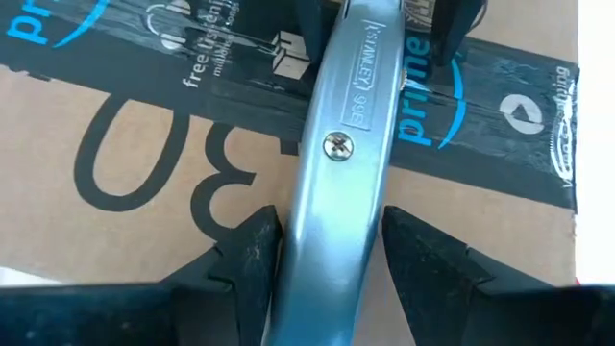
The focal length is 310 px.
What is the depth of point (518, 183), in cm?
11.7
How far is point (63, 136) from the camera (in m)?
0.10
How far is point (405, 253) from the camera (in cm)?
8.1
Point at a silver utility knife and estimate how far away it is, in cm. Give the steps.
Location: (347, 144)
Edges: (300, 166), (385, 181)
Apparent size = sqrt((385 - 300)^2 + (181 - 166)^2) = 86 px
Actual size ≈ 2.6 cm
Depth = focal length * actual size / apparent size = 310 * 2.6 / 86 = 9.4 cm
